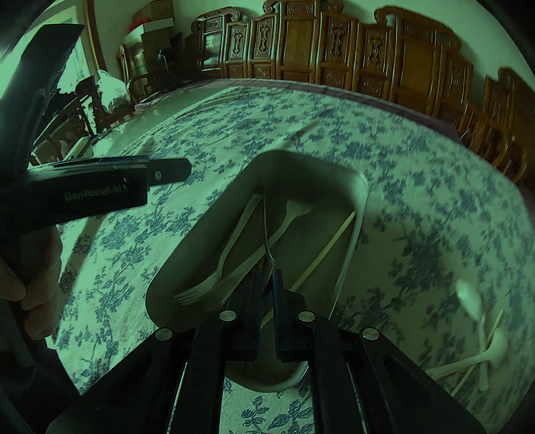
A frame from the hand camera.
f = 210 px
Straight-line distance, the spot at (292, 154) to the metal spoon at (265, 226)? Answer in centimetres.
8.5 cm
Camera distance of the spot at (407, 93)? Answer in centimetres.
73.8 cm
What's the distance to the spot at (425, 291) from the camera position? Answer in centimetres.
15.9 cm
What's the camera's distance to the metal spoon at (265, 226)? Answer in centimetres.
22.0 cm
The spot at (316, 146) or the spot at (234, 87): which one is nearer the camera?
the spot at (316, 146)
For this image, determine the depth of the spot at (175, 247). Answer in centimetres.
14.7 cm
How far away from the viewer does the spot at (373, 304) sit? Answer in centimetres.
16.2 cm
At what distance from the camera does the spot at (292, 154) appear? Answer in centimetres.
21.7 cm
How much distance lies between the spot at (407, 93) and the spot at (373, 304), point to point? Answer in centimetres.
117.3 cm
